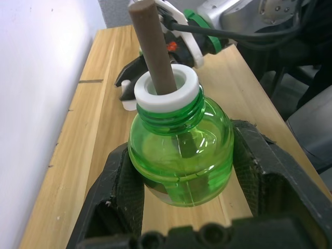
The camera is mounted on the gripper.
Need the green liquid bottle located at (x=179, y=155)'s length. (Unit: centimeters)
5.7 cm
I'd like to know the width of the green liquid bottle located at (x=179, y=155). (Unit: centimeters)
4.1 cm
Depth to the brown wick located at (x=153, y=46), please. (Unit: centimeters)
6.3 cm
